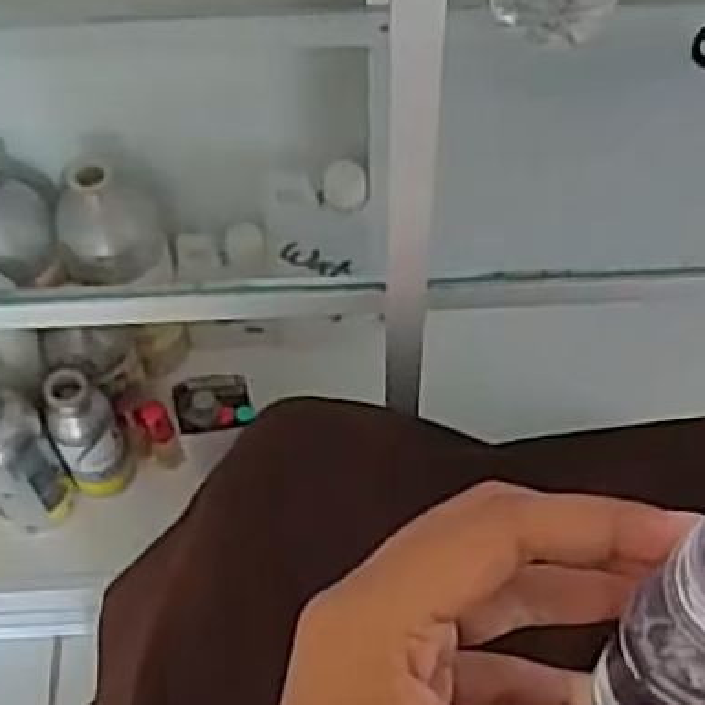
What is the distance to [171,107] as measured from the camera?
95.2 centimetres

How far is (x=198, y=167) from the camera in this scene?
97.8 centimetres

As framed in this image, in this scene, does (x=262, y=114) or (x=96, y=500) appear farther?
(x=96, y=500)

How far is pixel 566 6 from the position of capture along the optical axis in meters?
0.77

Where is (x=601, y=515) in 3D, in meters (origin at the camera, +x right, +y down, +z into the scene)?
(0.059, 0.038, 0.265)

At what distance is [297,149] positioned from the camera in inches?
36.04

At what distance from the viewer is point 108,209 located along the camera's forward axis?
0.92m

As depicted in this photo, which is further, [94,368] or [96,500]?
[96,500]

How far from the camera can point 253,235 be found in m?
1.00

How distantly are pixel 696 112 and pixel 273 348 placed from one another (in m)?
0.43

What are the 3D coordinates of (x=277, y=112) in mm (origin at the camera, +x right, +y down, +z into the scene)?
(-57, -182, 893)

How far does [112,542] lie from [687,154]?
0.60m

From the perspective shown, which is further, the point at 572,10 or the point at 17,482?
the point at 17,482

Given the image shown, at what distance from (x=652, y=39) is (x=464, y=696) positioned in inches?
27.70

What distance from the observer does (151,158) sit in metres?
0.98

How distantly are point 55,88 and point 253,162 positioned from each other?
173mm

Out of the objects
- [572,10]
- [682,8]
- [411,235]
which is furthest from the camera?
[682,8]

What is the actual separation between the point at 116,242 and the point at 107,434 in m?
0.16

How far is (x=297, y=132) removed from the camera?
0.90 m

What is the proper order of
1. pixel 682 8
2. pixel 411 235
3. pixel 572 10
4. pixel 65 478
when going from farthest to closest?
pixel 65 478 → pixel 682 8 → pixel 572 10 → pixel 411 235

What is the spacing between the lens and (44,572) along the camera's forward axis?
1033mm

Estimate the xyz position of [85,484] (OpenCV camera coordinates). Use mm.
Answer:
(-236, 117, 1015)
